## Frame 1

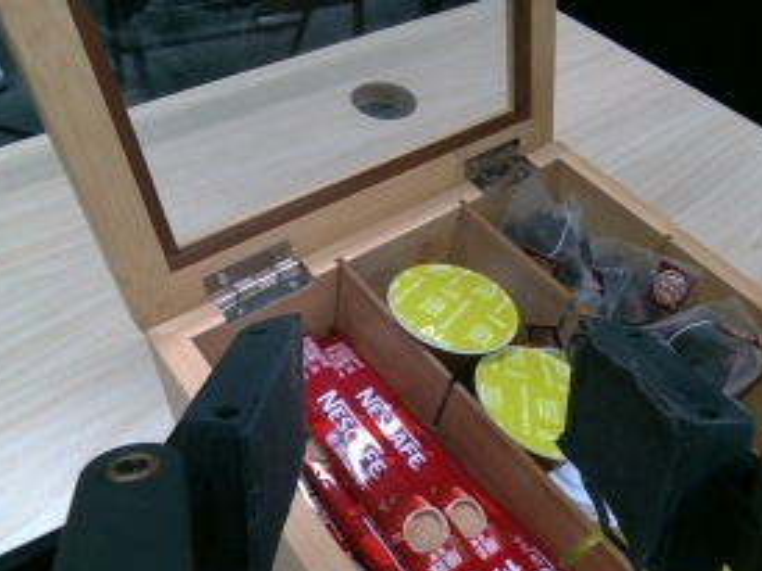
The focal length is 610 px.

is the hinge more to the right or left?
Left.

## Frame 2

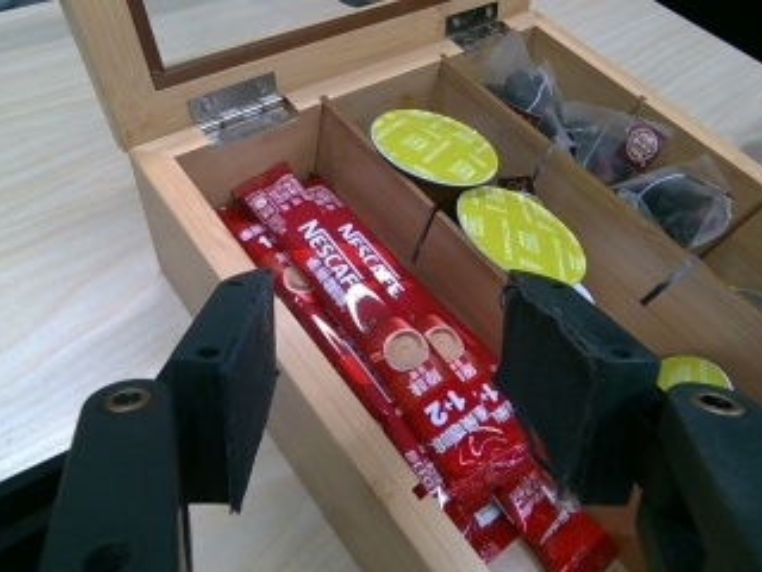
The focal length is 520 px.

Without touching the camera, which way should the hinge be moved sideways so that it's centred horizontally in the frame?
Right.

